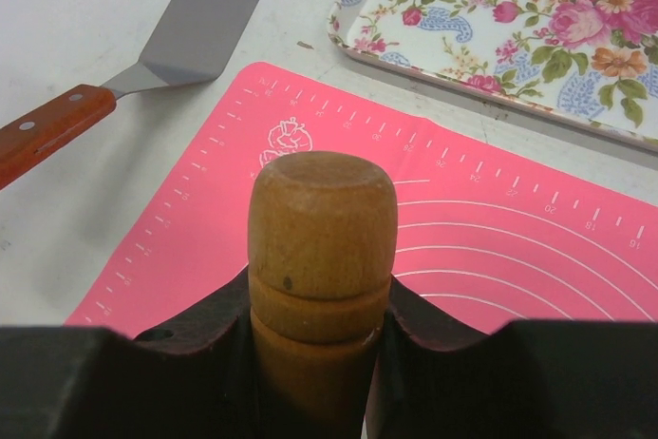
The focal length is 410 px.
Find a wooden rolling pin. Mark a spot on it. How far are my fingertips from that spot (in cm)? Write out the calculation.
Where the fingertips would meet: pixel (317, 261), depth ≈ 14.9 cm
Wooden rolling pin: pixel (321, 225), depth ≈ 6.4 cm
Forward = object depth − fingertip depth = 6.4 − 14.9 = -8.5 cm
Right of the fingertips ≈ 0.2 cm
Down from the fingertips ≈ -1.6 cm
Distance = √(forward² + right² + down²) = √((-8.5)² + 0.2² + (-1.6)²) = 8.7 cm
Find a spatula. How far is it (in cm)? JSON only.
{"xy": [193, 40], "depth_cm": 28.7}
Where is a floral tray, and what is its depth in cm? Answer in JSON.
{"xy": [604, 54], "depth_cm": 21.6}
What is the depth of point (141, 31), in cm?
30.2
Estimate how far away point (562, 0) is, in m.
0.232
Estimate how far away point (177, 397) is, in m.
0.051
